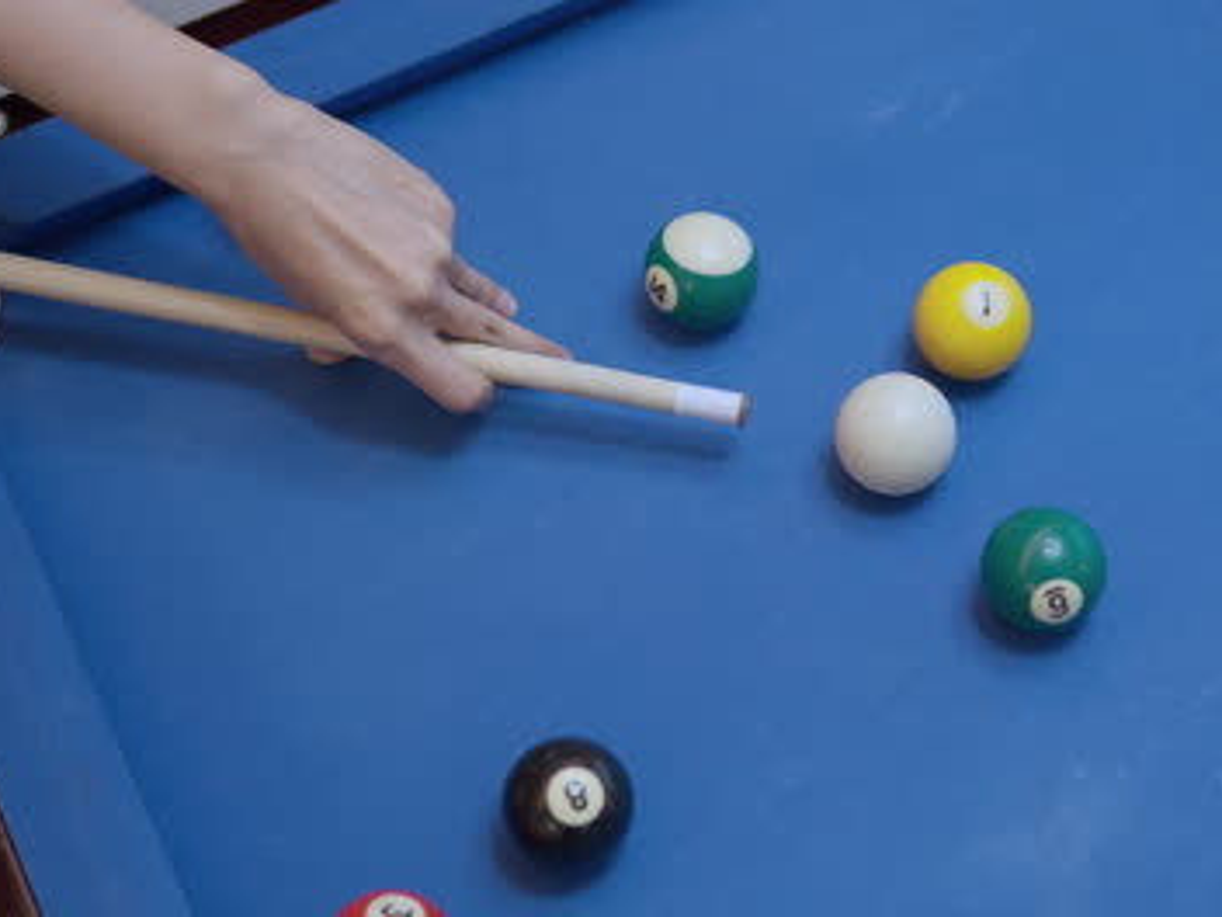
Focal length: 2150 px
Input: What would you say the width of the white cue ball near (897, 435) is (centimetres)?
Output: 5.7
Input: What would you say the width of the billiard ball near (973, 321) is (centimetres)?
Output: 5.7
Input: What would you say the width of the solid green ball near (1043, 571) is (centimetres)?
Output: 5.7
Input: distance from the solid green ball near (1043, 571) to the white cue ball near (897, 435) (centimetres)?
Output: 9.4
